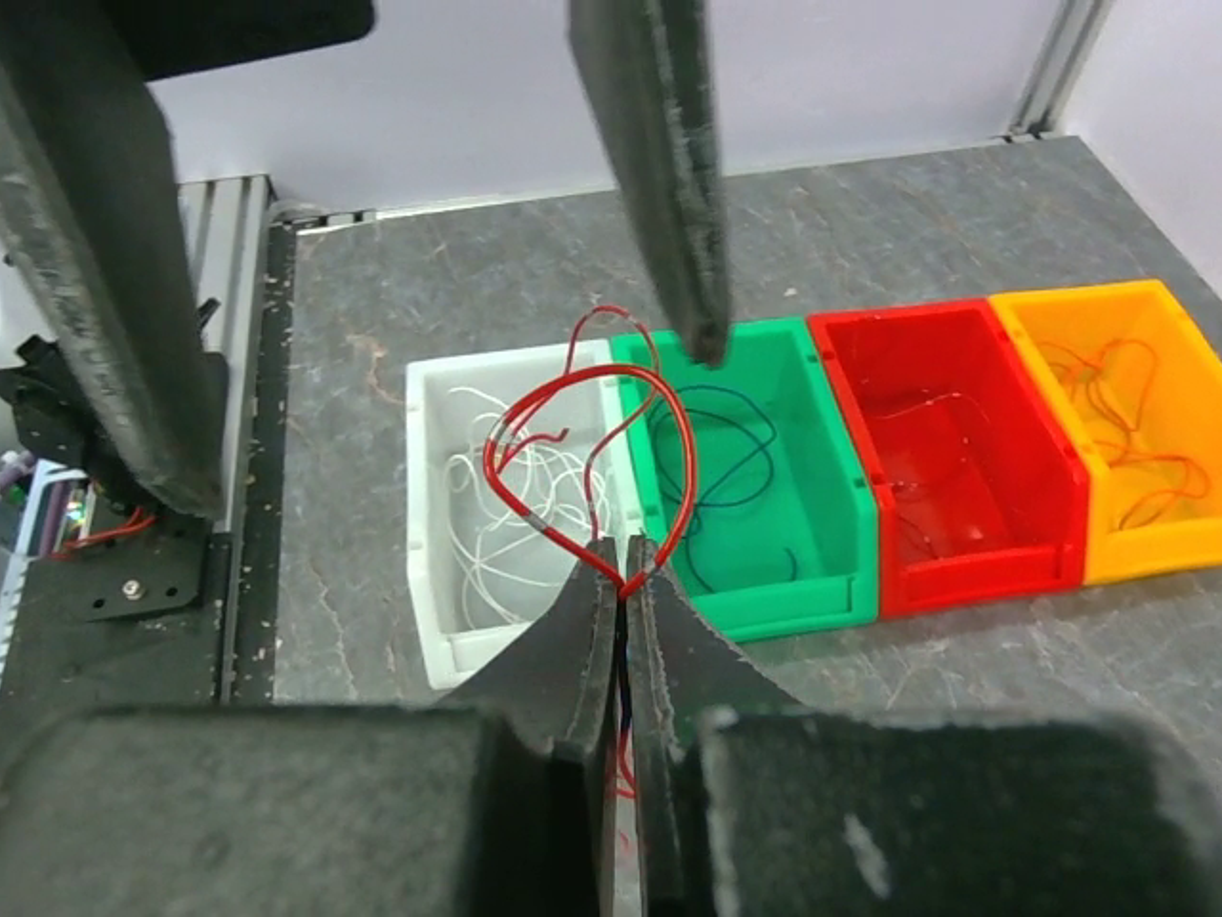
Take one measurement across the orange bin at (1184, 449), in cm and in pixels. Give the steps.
Real size ≈ 18.3 cm
Edge pixels: (1110, 285), (1205, 565)
Size in the image = √((1205 − 1110)² + (565 − 285)²) = 296 px
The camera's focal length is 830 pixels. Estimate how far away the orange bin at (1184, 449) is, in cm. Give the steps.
Distance = focal length × real size ÷ size in the image = 830 × 18.3 ÷ 296 = 51.3 cm
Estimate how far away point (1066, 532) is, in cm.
45.3
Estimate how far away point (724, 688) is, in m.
0.082
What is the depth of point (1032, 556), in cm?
45.3
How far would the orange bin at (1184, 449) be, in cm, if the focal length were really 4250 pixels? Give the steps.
Distance = focal length × real size ÷ size in the image = 4250 × 18.3 ÷ 296 = 262.8 cm
